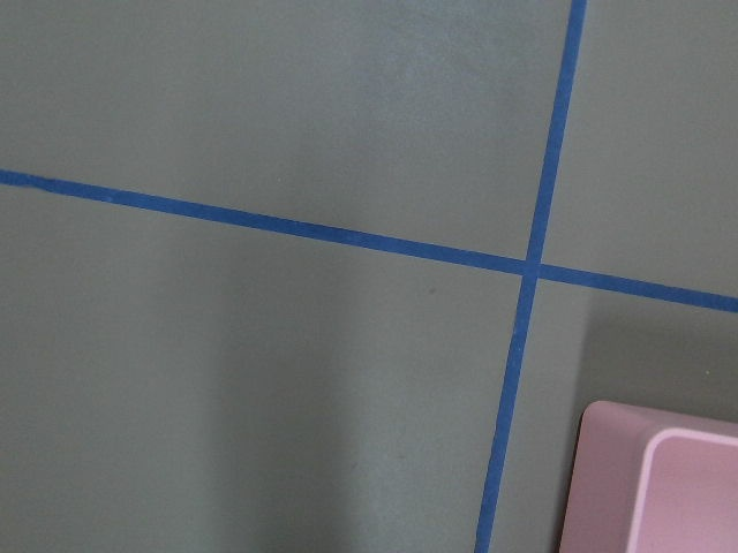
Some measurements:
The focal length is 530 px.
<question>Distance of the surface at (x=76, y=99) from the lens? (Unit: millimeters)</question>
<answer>Approximately 365 mm.</answer>
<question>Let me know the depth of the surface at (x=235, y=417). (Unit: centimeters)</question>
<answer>36.2 cm or so.</answer>
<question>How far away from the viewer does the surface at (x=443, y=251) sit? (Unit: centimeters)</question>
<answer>Estimated at 36.0 cm.</answer>
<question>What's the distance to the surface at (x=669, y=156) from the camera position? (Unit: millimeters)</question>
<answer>About 357 mm.</answer>
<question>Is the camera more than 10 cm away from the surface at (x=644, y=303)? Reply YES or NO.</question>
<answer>YES.</answer>
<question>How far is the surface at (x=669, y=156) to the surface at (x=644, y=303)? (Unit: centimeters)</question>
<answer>Just about 10.0 cm.</answer>
